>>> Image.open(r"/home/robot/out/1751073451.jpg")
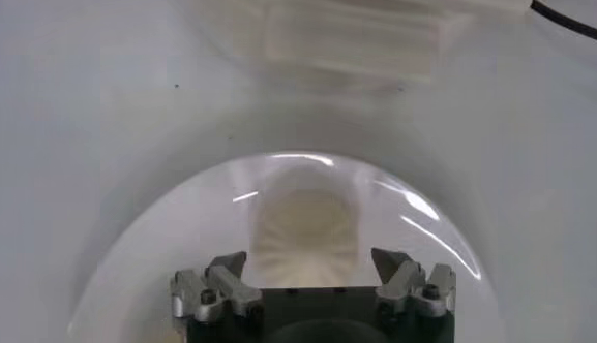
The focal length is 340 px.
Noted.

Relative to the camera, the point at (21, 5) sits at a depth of 27.5 centimeters.
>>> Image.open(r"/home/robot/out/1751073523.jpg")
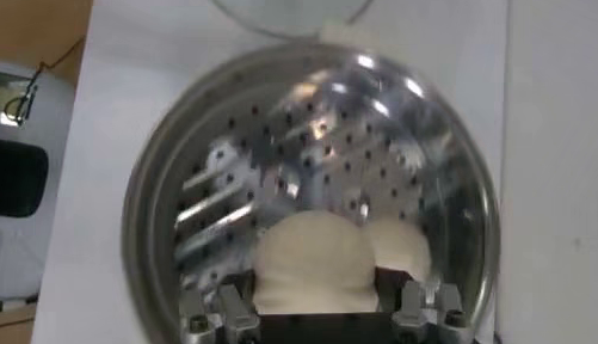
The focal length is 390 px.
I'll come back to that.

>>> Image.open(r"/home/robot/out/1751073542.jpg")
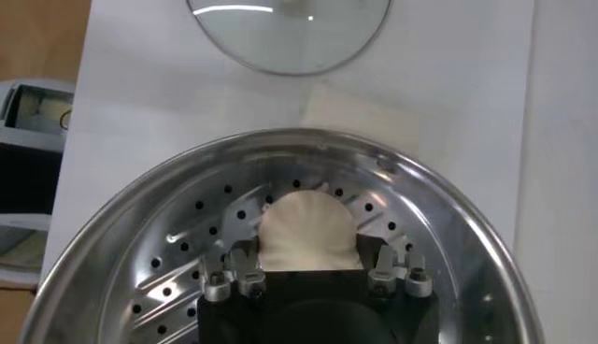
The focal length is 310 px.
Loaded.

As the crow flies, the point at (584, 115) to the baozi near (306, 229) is 46.6 centimeters.
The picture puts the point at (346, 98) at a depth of 41.0 centimeters.
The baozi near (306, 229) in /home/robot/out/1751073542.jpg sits 23.3 centimeters from the camera.
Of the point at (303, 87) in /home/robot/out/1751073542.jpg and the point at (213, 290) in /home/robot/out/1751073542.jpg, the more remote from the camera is the point at (303, 87) in /home/robot/out/1751073542.jpg.
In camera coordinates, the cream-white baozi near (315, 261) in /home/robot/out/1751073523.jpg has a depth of 22.9 centimeters.
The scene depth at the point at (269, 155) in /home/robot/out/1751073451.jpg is 25.0 centimeters.
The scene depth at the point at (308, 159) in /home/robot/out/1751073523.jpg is 37.7 centimeters.
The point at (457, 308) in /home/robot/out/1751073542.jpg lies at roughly 22.9 centimeters from the camera.
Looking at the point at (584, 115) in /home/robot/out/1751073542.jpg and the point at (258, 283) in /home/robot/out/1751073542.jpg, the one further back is the point at (584, 115) in /home/robot/out/1751073542.jpg.
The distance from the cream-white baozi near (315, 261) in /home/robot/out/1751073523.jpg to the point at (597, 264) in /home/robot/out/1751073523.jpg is 56.2 centimeters.
